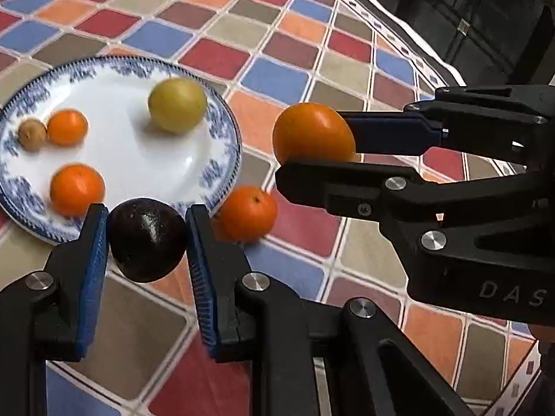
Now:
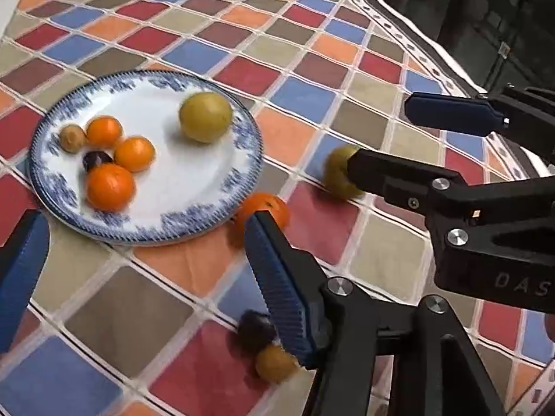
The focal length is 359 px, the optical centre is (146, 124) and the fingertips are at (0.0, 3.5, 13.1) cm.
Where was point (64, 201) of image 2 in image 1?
[30, 208]
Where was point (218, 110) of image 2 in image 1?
[191, 98]
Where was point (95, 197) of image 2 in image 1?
[62, 201]
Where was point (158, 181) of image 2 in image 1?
[130, 179]
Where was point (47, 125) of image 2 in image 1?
[4, 122]
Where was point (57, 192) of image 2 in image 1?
[21, 199]
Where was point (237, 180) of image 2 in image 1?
[217, 173]
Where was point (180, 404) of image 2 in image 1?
out of view
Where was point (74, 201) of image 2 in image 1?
[40, 208]
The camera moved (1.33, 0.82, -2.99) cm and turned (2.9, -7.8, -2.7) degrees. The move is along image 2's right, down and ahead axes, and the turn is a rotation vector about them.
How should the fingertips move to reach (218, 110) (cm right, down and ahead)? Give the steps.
Match in image 1: (191, 98)
Lens distortion: small
With the camera's turn undone = (191, 98) rotated by (-2.9, 7.8, 2.7) degrees = (242, 119)
Shift in x = 242 − 218 = 24 px
Pixels from centre = 242 − 146 = 96 px
Depth = (focal length × move right − pixels from centre × move ahead) ÷ shift = (359 × 1.33 − 96 × (-2.99)) ÷ 24 = (477.47 − (-287.04)) ÷ 24 = 764.51 ÷ 24 = 31.9 cm
Right of the camera = (x − centre x) × depth ÷ focal length = (218 − 146) × 31.9 ÷ 359 = 6.4 cm
Down from the camera = (y − centre y) × depth ÷ focal length = (110 − 124) × 31.9 ÷ 359 = -1.2 cm
From the fingertips = (right, down, depth) − fingertips = (6.4, -1.2, 31.9) − (0.0, 3.5, 13.1) = (6.4, -4.7, 18.8) cm
Between the fingers? no
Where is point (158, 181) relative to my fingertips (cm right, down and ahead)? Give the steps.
Match in image 1: (130, 179)
Lens distortion: small
With the camera's turn undone = (130, 179) rotated by (-2.9, 7.8, 2.7) degrees = (176, 198)
Shift in x = 176 − 158 = 18 px
Pixels from centre = 176 − 146 = 30 px
Depth = (focal length × move right − pixels from centre × move ahead) ÷ shift = (359 × 1.33 − 30 × (-2.99)) ÷ 18 = (477.47 − (-89.7)) ÷ 18 = 567.17 ÷ 18 = 31.5 cm
Right of the camera = (x − centre x) × depth ÷ focal length = (158 − 146) × 31.5 ÷ 359 = 1.1 cm
Down from the camera = (y − centre y) × depth ÷ focal length = (181 − 124) × 31.5 ÷ 359 = 5.0 cm
From the fingertips = (right, down, depth) − fingertips = (1.1, 5.0, 31.5) − (0.0, 3.5, 13.1) = (1.1, 1.5, 18.4) cm
Between the fingers? no
